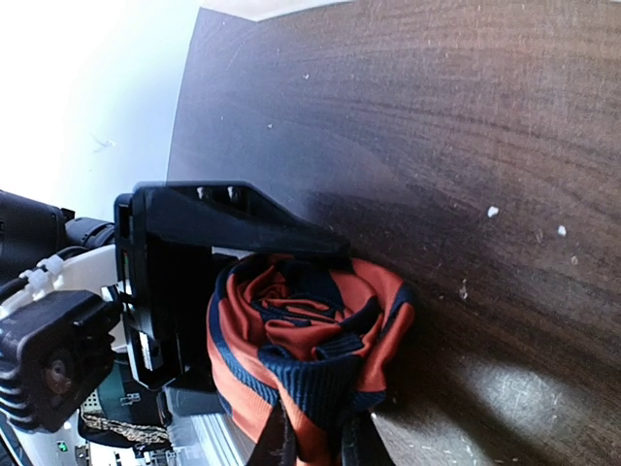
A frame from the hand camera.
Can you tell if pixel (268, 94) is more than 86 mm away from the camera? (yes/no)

yes

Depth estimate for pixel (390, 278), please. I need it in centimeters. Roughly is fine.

Somewhere near 11 cm.

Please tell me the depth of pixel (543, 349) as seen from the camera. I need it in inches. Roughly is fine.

Its depth is about 3 in.

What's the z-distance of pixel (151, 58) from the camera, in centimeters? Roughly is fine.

56 cm or so.

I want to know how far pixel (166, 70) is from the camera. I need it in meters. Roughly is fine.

It's about 0.58 m away.

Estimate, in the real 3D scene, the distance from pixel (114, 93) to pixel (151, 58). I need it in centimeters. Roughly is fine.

My estimate is 11 cm.

